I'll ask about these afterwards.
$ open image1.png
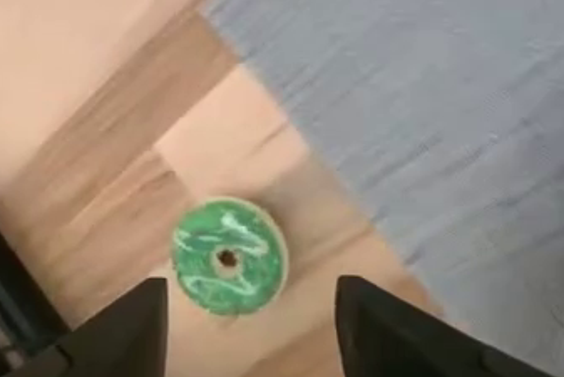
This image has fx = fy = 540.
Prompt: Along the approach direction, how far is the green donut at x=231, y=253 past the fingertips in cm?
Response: About 11.5 centimetres.

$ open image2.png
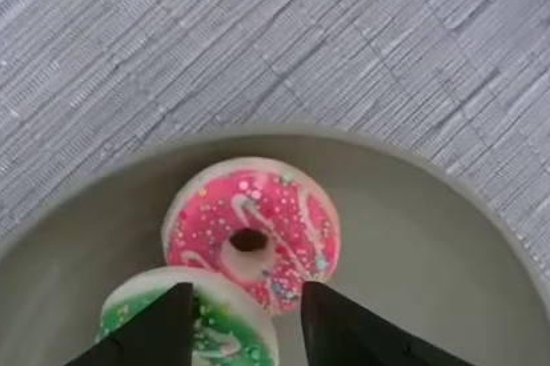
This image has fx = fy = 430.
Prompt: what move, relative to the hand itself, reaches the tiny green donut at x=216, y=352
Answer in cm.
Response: About 0.9 centimetres left, 1.1 centimetres down and 0.5 centimetres back.

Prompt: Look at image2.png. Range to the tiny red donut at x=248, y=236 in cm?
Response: Around 11.8 centimetres.

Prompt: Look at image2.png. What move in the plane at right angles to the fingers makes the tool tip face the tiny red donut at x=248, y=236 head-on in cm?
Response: 0.0 centimetres left and 1.3 centimetres up.

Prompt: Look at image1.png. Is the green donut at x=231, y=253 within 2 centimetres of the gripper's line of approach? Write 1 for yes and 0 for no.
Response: 0

